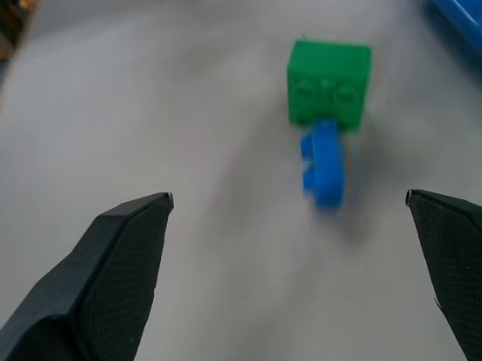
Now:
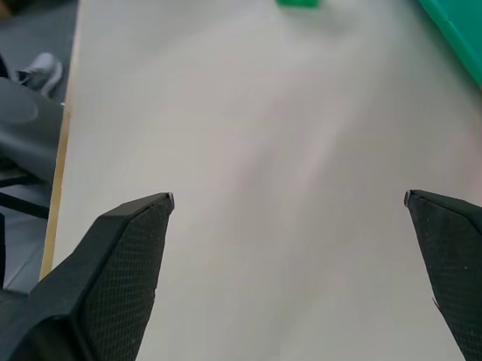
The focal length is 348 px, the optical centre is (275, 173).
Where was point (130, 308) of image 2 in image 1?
on the gripper
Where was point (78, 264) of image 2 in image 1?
on the gripper
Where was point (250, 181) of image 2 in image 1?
out of view
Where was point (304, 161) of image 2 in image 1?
out of view
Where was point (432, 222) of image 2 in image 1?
on the gripper
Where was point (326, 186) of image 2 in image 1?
out of view
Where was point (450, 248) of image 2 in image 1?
on the gripper
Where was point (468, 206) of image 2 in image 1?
on the gripper
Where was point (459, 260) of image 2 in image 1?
on the gripper
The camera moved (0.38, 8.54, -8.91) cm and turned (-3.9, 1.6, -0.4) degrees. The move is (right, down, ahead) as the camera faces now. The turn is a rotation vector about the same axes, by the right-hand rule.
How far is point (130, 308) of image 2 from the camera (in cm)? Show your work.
In image 1: it moves with the camera, so can't triangulate
Depth by eye: about 7.1 cm
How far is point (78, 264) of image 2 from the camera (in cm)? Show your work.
In image 1: it moves with the camera, so can't triangulate
Depth by eye: about 6.1 cm
